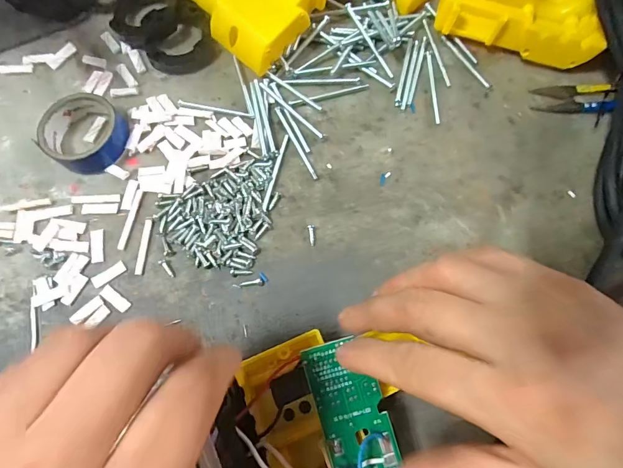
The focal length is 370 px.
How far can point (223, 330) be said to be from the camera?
0.739 feet

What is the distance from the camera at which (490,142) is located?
26.4 cm

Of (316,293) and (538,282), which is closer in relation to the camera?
(538,282)

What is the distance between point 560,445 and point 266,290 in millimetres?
163

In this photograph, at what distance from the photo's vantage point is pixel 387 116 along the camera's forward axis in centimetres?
27.0

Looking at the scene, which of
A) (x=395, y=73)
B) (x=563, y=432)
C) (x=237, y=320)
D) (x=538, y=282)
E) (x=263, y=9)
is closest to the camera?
(x=563, y=432)

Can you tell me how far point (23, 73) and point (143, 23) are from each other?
96 mm

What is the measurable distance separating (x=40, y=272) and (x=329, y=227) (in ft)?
0.615

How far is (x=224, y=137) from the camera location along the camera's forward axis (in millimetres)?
262

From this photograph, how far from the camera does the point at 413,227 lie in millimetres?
246

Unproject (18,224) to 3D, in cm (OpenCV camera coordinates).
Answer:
(-19.3, -0.6, 24.1)

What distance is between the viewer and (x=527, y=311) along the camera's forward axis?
13.0 centimetres

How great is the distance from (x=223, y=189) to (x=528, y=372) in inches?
7.81

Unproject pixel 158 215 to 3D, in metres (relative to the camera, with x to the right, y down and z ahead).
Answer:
(-0.102, -0.012, 0.244)

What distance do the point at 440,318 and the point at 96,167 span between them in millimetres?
240

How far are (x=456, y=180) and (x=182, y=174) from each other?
7.48 inches

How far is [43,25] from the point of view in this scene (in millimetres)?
287

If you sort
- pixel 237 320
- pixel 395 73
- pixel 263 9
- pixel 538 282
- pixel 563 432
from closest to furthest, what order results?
pixel 563 432
pixel 538 282
pixel 237 320
pixel 263 9
pixel 395 73

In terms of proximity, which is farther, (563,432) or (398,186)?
(398,186)

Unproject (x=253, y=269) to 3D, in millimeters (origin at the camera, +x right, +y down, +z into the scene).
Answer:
(-37, 22, 234)

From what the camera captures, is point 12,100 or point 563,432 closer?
point 563,432

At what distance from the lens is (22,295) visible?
9.14 inches

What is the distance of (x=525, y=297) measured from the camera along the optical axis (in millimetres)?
135
